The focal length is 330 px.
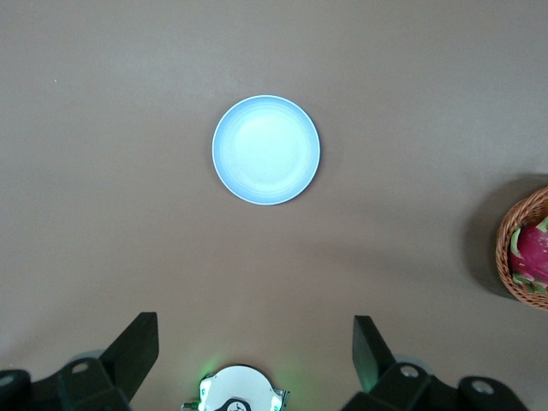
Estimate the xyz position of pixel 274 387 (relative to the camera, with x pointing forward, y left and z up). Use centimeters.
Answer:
(75.2, 0.5, -40.6)

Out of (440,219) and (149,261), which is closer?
(440,219)

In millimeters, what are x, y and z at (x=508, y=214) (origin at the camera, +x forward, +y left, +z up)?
(596, -420, -10)

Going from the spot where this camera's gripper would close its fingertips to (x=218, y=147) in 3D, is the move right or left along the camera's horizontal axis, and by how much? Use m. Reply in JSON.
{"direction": "left", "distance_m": 0.098}

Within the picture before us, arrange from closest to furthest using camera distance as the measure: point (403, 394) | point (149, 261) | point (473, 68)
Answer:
point (403, 394)
point (473, 68)
point (149, 261)

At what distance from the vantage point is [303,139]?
24.21 inches

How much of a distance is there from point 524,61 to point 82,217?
89.1 centimetres

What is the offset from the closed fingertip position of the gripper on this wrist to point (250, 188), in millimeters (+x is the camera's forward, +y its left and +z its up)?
(477, 40, 101)

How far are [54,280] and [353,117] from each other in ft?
2.392

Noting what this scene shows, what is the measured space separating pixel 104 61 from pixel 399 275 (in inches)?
28.00

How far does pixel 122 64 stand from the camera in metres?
0.623

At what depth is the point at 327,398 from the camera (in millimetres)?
747

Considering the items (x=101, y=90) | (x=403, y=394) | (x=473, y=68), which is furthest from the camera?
(x=101, y=90)

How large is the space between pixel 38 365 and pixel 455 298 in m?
0.961

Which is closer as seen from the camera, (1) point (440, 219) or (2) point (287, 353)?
(1) point (440, 219)

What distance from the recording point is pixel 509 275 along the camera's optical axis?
0.583 meters

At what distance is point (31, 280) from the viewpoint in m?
0.741

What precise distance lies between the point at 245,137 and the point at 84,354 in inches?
25.06

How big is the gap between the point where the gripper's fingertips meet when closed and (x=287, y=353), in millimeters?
622

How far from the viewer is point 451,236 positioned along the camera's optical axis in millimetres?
645

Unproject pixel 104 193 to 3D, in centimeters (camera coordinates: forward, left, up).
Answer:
(68.2, 35.5, 3.1)

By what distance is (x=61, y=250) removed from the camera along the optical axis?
71.9cm

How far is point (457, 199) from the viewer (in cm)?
62.8

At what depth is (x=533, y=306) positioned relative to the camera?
601 millimetres

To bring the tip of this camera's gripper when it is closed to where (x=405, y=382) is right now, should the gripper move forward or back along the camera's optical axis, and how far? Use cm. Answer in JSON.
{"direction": "back", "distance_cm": 6.5}

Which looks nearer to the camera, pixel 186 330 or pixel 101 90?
pixel 101 90

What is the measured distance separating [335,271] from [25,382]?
618 millimetres
